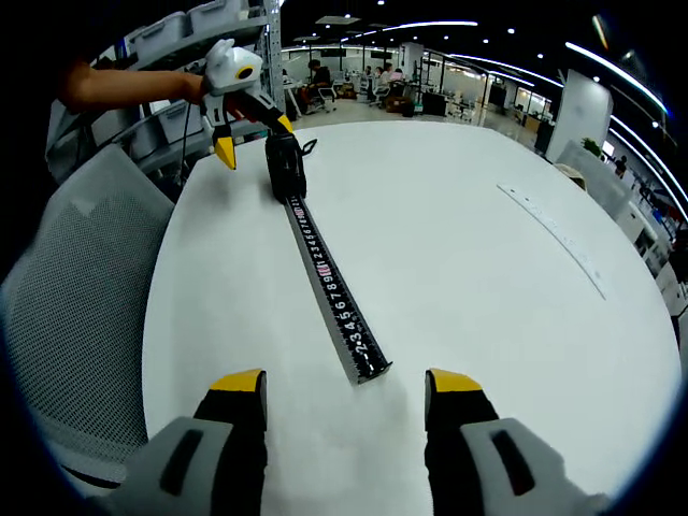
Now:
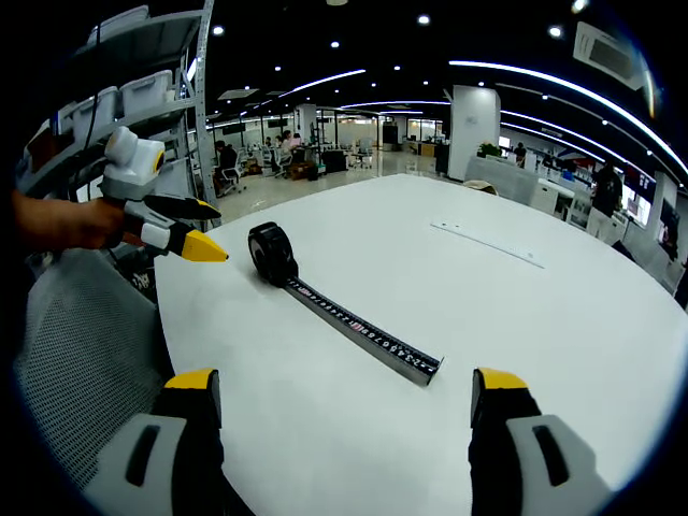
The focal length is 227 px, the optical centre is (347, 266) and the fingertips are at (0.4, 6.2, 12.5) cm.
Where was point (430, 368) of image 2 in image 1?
[372, 365]
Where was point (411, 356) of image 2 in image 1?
[359, 336]
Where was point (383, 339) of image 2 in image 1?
[341, 297]
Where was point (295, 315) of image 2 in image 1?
[277, 236]
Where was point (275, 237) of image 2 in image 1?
[292, 146]
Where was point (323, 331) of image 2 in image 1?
[290, 262]
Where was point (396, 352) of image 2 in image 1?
[345, 321]
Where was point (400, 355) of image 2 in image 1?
[347, 328]
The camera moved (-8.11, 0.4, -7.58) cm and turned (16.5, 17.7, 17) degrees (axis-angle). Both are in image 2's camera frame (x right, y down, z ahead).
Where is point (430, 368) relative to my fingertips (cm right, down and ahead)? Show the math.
Match in image 1: (372, 365)
Lens distortion: too large to triangulate
Depth ≈ 19.6 cm
Right of the camera ≈ 8.1 cm
Down from the camera ≈ 10.0 cm
Offset = (right, down, depth) - fingertips = (8.1, 10.0, 19.6) - (0.4, 6.2, 12.5) = (7.7, 3.8, 7.1) cm
Between the fingers? no
